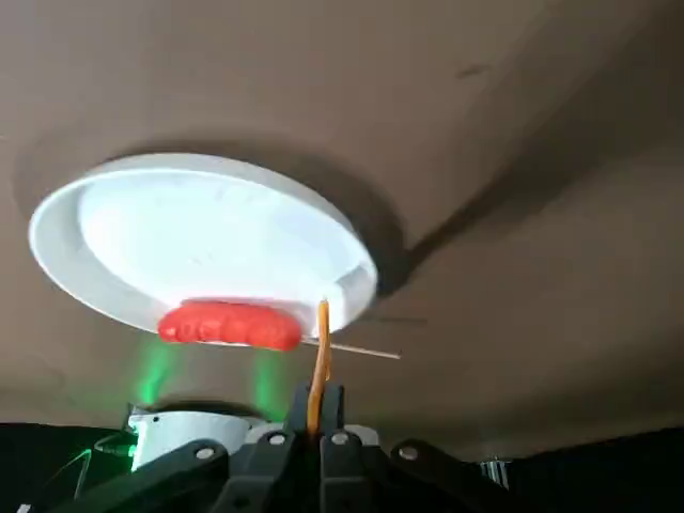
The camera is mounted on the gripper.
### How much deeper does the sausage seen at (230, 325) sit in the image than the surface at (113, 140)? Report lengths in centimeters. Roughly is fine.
10

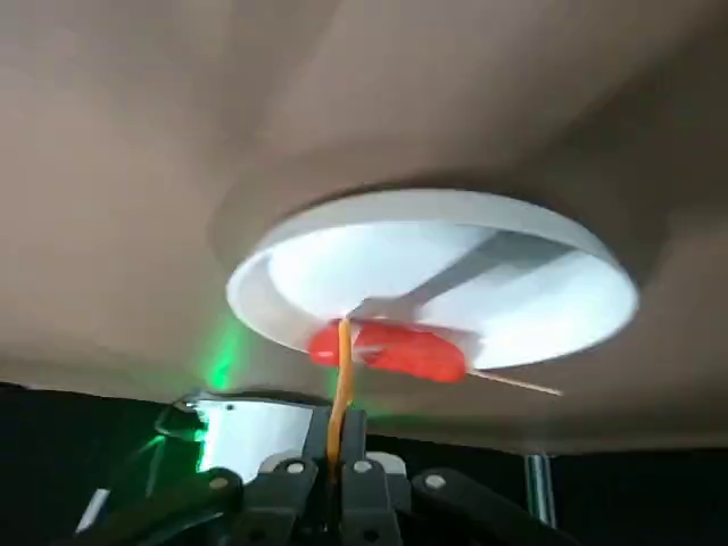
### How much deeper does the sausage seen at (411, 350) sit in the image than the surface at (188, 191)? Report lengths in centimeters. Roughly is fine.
9

